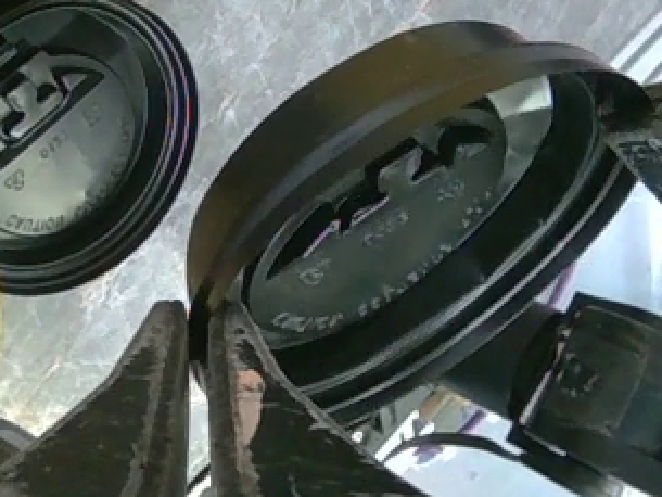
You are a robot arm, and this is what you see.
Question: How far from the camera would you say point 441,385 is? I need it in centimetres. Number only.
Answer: 51.2

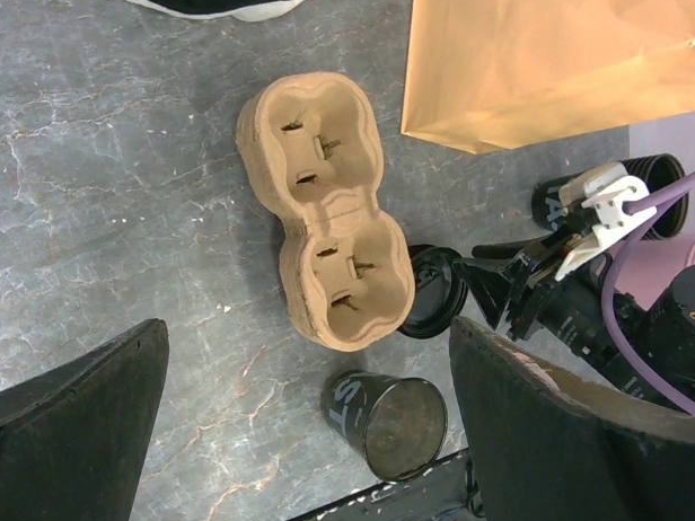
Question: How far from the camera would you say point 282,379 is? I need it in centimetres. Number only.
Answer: 44.3

